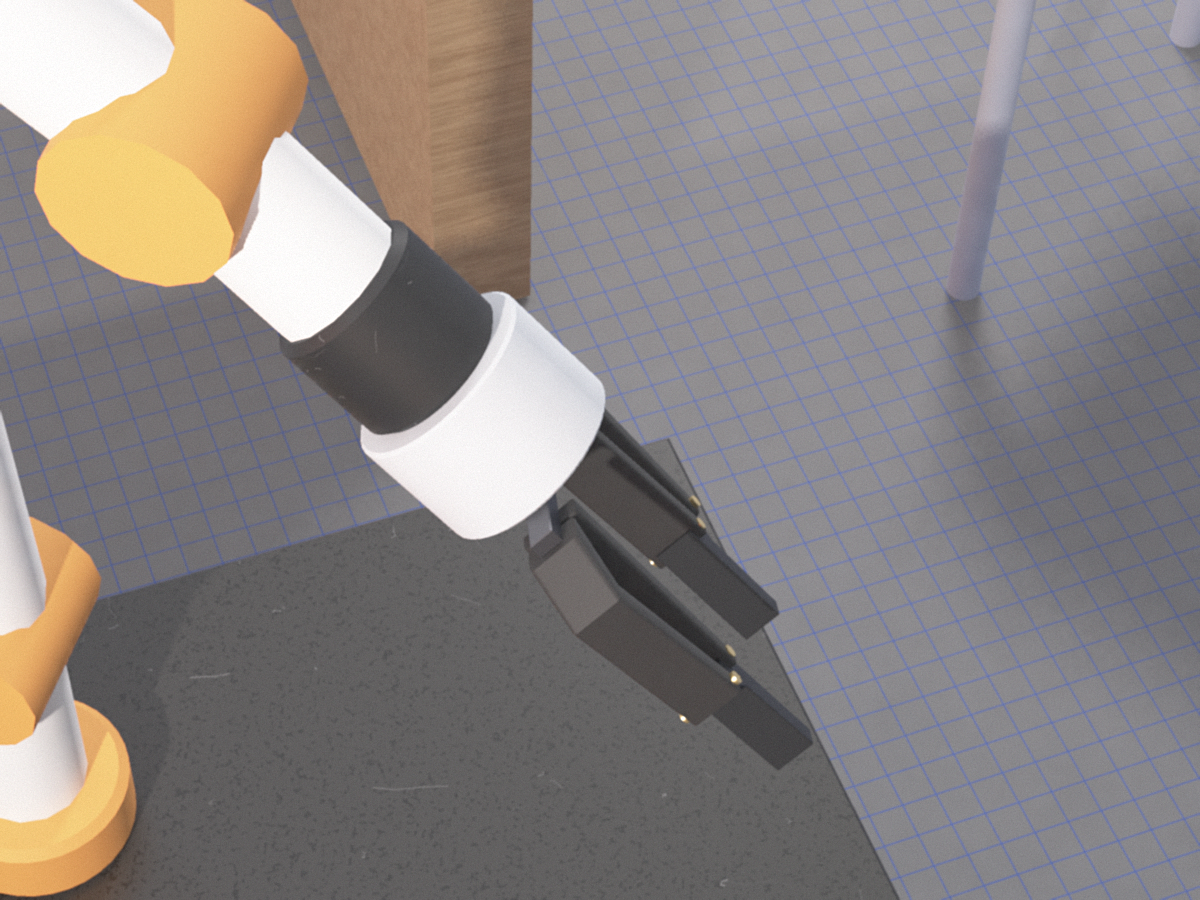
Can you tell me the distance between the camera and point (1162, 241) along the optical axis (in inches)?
94.48

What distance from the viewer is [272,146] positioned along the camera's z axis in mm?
855

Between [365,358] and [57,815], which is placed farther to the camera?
[57,815]

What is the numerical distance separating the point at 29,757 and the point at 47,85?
390 mm

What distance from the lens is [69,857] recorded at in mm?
1166

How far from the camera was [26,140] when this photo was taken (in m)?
2.440

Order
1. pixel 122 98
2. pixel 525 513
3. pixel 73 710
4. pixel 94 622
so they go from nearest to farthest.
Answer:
pixel 122 98 → pixel 525 513 → pixel 73 710 → pixel 94 622

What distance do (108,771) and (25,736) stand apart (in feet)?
0.327

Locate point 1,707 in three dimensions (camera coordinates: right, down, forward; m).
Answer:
(-0.227, 0.097, 1.075)

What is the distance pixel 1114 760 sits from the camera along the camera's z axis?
6.819ft

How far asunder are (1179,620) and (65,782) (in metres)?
1.196

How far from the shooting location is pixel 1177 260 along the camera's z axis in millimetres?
2387

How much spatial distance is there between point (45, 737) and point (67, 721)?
0.013 metres

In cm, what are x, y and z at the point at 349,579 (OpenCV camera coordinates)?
(-11.4, 5.9, 128.9)

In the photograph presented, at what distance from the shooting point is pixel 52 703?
1.118 m

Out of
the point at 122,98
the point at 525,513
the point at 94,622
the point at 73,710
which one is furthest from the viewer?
the point at 94,622

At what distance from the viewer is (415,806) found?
1.216m

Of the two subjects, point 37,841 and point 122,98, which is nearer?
point 122,98

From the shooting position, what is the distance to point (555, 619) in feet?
4.195

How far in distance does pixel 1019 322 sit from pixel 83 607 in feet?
4.470

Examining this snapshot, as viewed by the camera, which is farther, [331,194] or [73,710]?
[73,710]

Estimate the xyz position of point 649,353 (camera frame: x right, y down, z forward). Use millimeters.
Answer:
(40, -78, 2309)

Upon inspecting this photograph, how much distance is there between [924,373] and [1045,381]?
0.322 feet
